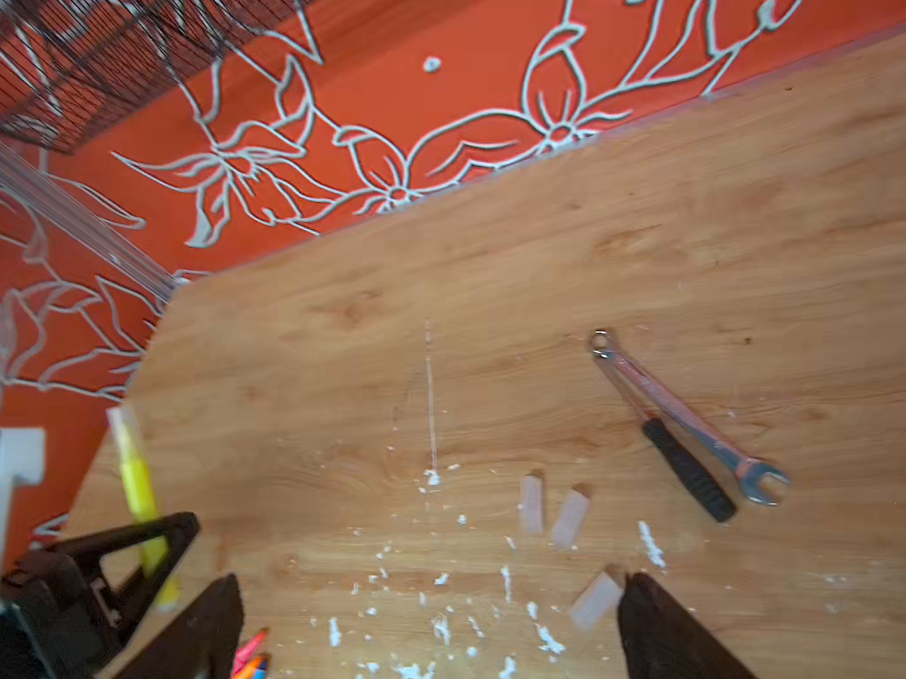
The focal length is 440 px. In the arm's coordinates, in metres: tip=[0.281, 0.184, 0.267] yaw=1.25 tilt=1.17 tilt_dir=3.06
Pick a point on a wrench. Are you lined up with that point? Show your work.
Wrench: at (696, 426)
Going straight down, the gripper lands at: (619, 661)
Gap right in the image ≈ 0.086 m
Gap up in the image ≈ 0.129 m
Image right, in the arm's axes = (cos(yaw), sin(yaw)) = (cos(1.25), sin(1.25)) = (0.315, 0.949)
Image up, in the arm's axes = (-sin(yaw), cos(yaw)) = (-0.949, 0.315)
Move = gap right × image right + gap up × image up = 0.086 × (0.315, 0.949) + 0.129 × (-0.949, 0.315) = (-0.095, 0.122) m
Goal = tip + move = (0.281, 0.184) + (-0.095, 0.122) = (0.186, 0.306) m
Distance to move = √((-0.095)² + 0.122²) = 0.155 m
Lined up (within 0.02 m)? 0.155 ≥ 0.02, so no
